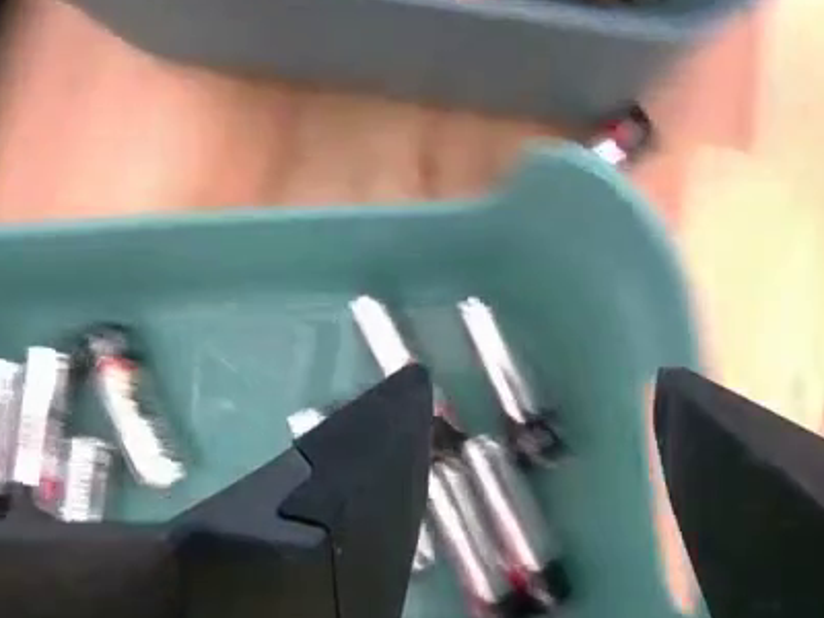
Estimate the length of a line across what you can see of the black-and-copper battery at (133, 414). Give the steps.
True size ≈ 5.1 cm
Edge pixels: (97, 325), (164, 487)
Size in the image = √((164 - 97)² + (487 - 325)²) = 175 px
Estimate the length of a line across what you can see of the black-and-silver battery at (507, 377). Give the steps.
True size ≈ 5.1 cm
Edge pixels: (474, 298), (544, 463)
Size in the image = √((544 - 474)² + (463 - 298)²) = 179 px
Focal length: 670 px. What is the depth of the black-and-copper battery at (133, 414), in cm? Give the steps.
Distance = focal length × true size / size in the image = 670 × 5.1 / 175 = 19.5 cm
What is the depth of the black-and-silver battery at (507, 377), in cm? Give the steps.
Distance = focal length × true size / size in the image = 670 × 5.1 / 179 = 19.1 cm
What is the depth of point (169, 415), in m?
0.194
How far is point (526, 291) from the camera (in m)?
0.190
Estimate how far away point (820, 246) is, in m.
0.213
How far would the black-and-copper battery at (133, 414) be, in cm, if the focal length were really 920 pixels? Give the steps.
Distance = focal length × true size / size in the image = 920 × 5.1 / 175 = 26.8 cm
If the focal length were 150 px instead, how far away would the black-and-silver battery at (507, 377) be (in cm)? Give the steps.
Distance = focal length × true size / size in the image = 150 × 5.1 / 179 = 4.3 cm
